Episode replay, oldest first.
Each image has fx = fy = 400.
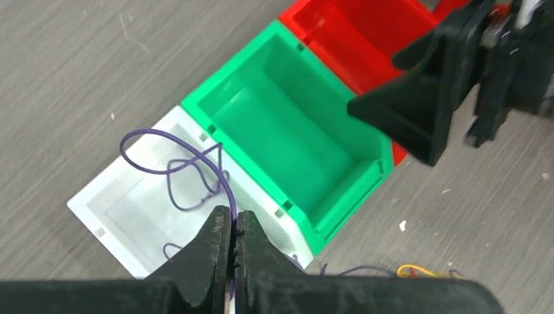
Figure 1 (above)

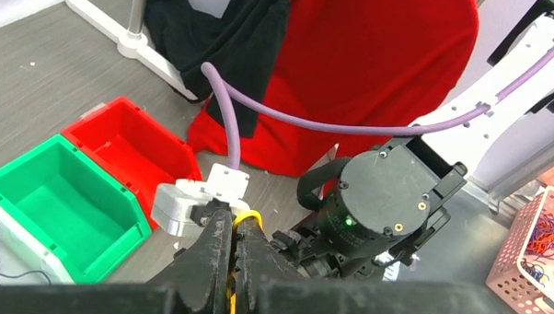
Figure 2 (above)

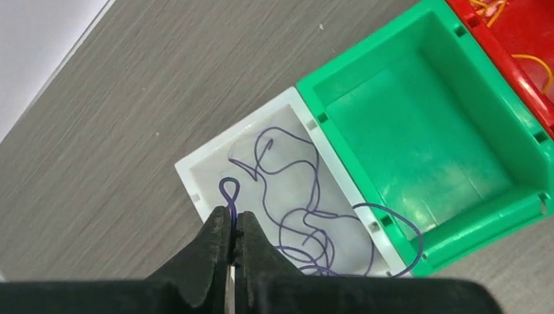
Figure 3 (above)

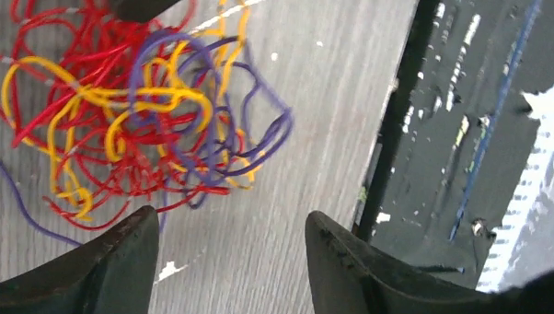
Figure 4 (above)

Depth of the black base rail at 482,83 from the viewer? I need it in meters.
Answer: 0.234 metres
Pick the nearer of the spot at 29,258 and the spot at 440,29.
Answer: The spot at 29,258
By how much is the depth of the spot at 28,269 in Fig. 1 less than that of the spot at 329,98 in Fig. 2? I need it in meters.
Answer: 0.409 metres
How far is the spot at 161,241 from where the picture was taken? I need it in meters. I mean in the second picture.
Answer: 0.561 metres
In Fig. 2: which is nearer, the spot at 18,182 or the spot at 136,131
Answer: The spot at 18,182
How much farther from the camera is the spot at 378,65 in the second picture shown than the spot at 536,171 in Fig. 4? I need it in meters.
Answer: 0.360 metres
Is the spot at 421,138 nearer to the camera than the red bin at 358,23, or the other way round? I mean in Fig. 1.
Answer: The spot at 421,138
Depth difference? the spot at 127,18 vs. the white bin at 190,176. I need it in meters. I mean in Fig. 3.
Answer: 0.117 metres
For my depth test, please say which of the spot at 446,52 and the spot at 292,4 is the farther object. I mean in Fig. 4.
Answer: The spot at 446,52
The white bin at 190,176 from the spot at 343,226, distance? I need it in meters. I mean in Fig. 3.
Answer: 0.149 metres
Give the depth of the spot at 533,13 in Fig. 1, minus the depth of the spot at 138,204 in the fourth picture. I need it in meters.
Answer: 0.045 metres
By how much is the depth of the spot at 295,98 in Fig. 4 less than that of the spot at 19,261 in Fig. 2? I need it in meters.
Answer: 0.274 metres
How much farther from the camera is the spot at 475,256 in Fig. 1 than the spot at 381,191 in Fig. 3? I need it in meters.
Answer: 0.071 metres
